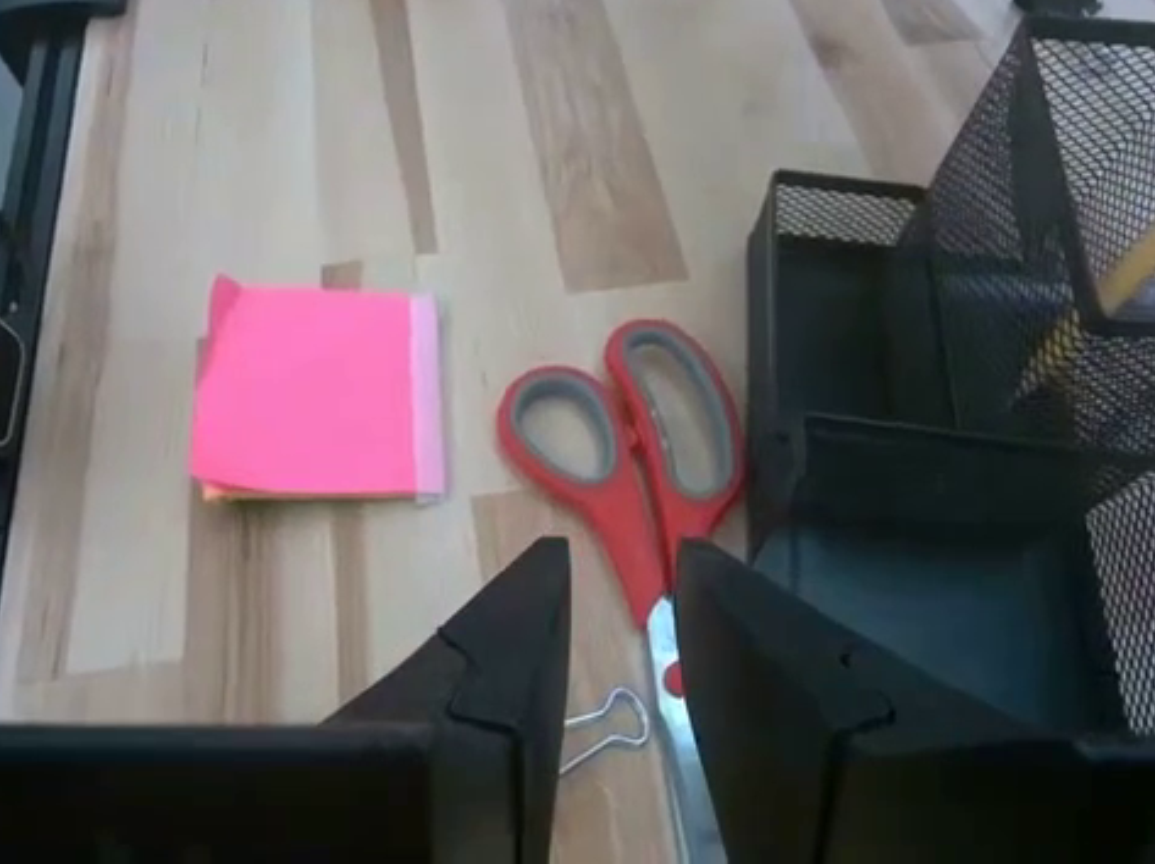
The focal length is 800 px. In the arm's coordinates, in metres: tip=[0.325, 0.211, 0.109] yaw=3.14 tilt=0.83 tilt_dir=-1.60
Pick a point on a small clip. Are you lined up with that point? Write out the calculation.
Small clip: pixel (601, 713)
Spot straight below the gripper: (576, 698)
Error right in the picture ≈ 0.007 m
Error up in the picture ≈ -0.004 m
Picture right, in the arm's axes = (cos(yaw), sin(yaw)) = (cos(3.14), sin(3.14)) = (-1.000, 0.002)
Picture up, in the arm's axes = (-sin(yaw), cos(yaw)) = (-0.002, -1.000)
Move = error right * picture right + error up * picture up = 0.007 * (-1.000, 0.002) + (-0.004) * (-0.002, -1.000) = (-0.007, 0.004) m
Target = tip + move = (0.325, 0.211) + (-0.007, 0.004) = (0.318, 0.215) m
Length of the move = sqrt((-0.007)^2 + 0.004^2) = 0.008 m
Lined up (within 0.02 m)? 0.008 < 0.02, so yes
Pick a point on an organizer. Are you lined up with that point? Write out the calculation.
Organizer: pixel (987, 450)
Spot straight below the gripper: (576, 698)
Error right in the picture ≈ 0.112 m
Error up in the picture ≈ 0.059 m
Picture right, in the arm's axes = (cos(yaw), sin(yaw)) = (cos(3.14), sin(3.14)) = (-1.000, 0.002)
Picture up, in the arm's axes = (-sin(yaw), cos(yaw)) = (-0.002, -1.000)
Move = error right * picture right + error up * picture up = 0.112 * (-1.000, 0.002) + 0.059 * (-0.002, -1.000) = (-0.112, -0.059) m
Target = tip + move = (0.325, 0.211) + (-0.112, -0.059) = (0.213, 0.152) m
Length of the move = sqrt((-0.112)^2 + (-0.059)^2) = 0.127 m
Lined up (within 0.02 m)? 0.127 >= 0.02, so no
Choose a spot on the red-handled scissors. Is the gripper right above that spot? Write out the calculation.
Red-handled scissors: pixel (633, 462)
Spot straight below the gripper: (576, 698)
Error right in the picture ≈ 0.020 m
Error up in the picture ≈ 0.074 m
Picture right, in the arm's axes = (cos(yaw), sin(yaw)) = (cos(3.14), sin(3.14)) = (-1.000, 0.002)
Picture up, in the arm's axes = (-sin(yaw), cos(yaw)) = (-0.002, -1.000)
Move = error right * picture right + error up * picture up = 0.020 * (-1.000, 0.002) + 0.074 * (-0.002, -1.000) = (-0.020, -0.074) m
Target = tip + move = (0.325, 0.211) + (-0.020, -0.074) = (0.305, 0.137) m
Length of the move = sqrt((-0.020)^2 + (-0.074)^2) = 0.077 m
Lined up (within 0.02 m)? 0.077 >= 0.02, so no
